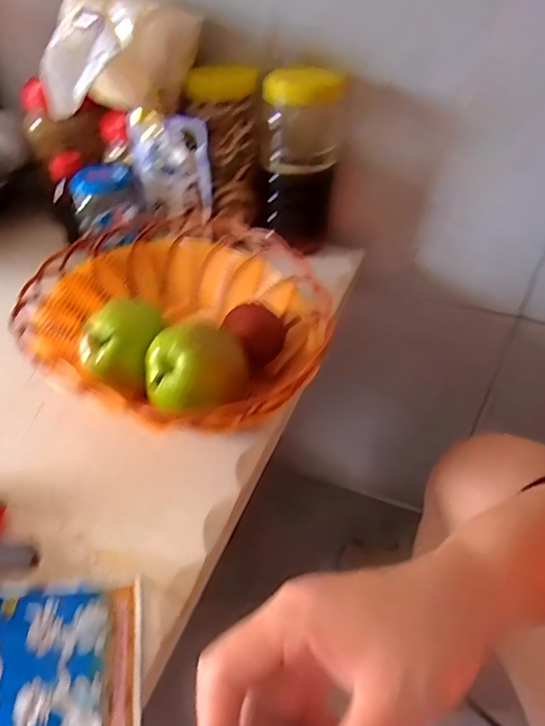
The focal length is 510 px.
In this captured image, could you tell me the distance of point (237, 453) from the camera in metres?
0.355

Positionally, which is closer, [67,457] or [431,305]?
[67,457]

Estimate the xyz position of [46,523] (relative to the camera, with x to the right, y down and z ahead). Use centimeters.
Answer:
(-14.4, 10.2, 31.6)

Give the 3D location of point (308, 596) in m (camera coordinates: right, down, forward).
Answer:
(0.014, 0.092, 0.206)

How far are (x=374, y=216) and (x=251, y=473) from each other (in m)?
0.360

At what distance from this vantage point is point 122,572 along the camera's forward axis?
292 millimetres

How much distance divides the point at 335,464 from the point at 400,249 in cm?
39.4

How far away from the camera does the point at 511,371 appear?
2.156 feet

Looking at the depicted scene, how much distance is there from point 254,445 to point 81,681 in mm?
171

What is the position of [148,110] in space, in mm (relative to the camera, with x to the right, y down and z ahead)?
(-119, -242, 482)

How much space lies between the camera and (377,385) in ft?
2.372

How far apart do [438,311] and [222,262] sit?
0.298 metres

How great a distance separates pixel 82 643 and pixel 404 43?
574 mm

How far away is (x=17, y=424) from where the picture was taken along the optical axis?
365 mm

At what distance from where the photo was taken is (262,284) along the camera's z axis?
424 mm

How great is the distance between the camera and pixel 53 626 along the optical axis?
9.94 inches

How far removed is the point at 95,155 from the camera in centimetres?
56.0

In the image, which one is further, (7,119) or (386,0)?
(7,119)

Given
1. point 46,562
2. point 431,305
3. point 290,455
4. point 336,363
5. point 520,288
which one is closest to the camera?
point 46,562

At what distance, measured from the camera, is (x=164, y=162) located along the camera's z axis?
50.2 centimetres

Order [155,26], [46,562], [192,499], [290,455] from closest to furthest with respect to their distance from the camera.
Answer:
[46,562] → [192,499] → [155,26] → [290,455]

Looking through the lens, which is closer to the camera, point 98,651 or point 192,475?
point 98,651

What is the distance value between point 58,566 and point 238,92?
451 millimetres
